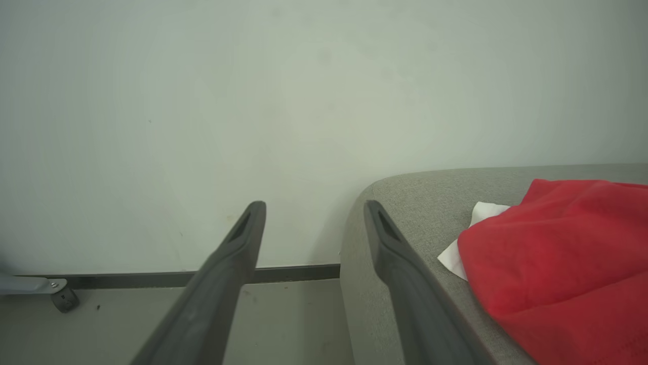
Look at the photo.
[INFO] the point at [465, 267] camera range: 8.4 inches
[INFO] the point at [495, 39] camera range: 15.0 inches
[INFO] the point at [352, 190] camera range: 20.5 inches
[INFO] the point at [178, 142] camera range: 17.6 inches
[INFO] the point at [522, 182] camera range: 14.0 inches
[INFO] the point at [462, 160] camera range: 19.3 inches
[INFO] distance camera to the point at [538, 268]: 6.6 inches
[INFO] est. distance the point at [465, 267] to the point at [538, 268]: 2.1 inches
